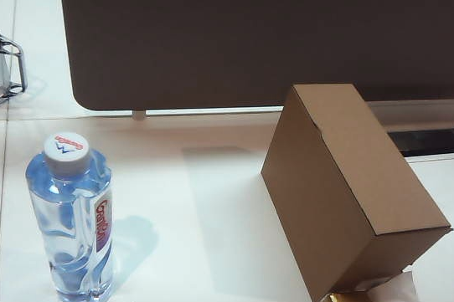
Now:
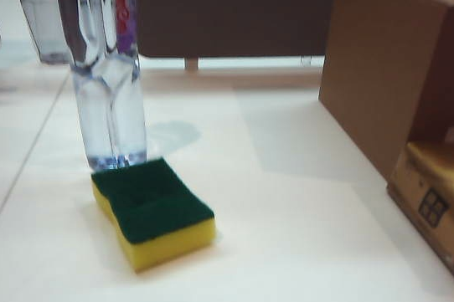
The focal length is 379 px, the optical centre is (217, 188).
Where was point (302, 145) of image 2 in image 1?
[247, 250]
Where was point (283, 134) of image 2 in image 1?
[231, 232]
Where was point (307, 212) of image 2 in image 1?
out of view
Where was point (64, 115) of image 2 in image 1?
[18, 212]
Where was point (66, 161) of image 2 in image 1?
[36, 294]
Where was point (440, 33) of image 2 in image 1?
[365, 248]
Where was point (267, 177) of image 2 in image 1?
[219, 301]
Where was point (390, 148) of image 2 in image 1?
[317, 280]
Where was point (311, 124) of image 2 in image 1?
[254, 214]
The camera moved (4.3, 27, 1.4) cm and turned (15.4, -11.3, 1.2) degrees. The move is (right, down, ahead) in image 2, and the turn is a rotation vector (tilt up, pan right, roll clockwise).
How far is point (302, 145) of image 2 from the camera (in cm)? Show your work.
Match in image 1: (247, 250)
Lens distortion: small
Without the rotation = (247, 250) rotated by (-15.4, 11.3, -1.2) degrees = (334, 366)
Disparity in y = 366 − 145 = 221 px
Pixels from centre = 366 − 188 = 178 px
Depth = (focal length × move down − pixels from centre × move ahead) ÷ disparity = (379 × 27 − 178 × 1.4) ÷ 221 = (10233 − 249.2) ÷ 221 = 9983.8 ÷ 221 = 45.2 cm
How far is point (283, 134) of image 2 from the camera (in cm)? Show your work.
Match in image 1: (231, 232)
Lens distortion: small
Without the rotation = (231, 232) rotated by (-15.4, 11.3, -1.2) degrees = (314, 343)
Disparity in y = 343 − 134 = 209 px
Pixels from centre = 343 − 188 = 155 px
Depth = (focal length × move down − pixels from centre × move ahead) ÷ disparity = (379 × 27 − 155 × 1.4) ÷ 209 = (10233 − 217) ÷ 209 = 10016 ÷ 209 = 47.9 cm
